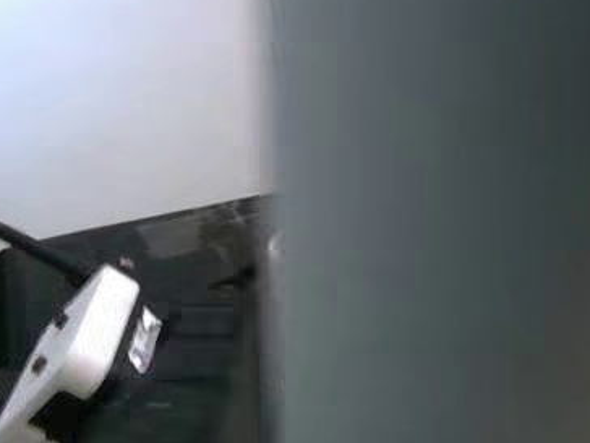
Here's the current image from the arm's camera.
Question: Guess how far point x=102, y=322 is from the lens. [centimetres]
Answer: 18.2 centimetres.

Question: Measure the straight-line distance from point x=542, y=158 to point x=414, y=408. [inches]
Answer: My estimate is 1.0 inches.

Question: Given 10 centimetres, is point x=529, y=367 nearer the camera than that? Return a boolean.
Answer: true

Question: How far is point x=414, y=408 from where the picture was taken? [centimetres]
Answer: 6.0 centimetres or so.

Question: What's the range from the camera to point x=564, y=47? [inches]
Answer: Roughly 1.8 inches.

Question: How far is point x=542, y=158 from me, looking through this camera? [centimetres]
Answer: Somewhere near 4.9 centimetres.

